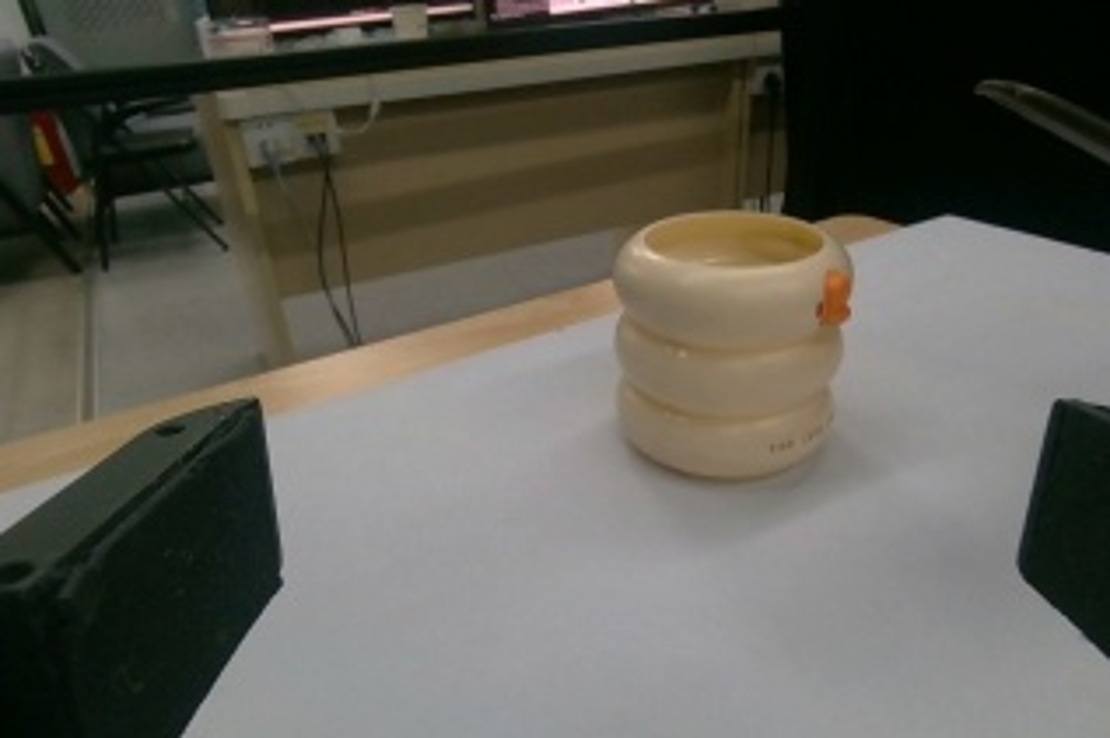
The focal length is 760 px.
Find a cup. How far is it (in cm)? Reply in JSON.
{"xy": [733, 344], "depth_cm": 30.8}
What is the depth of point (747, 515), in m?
0.326
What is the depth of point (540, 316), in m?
0.572
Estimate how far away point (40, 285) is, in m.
2.773
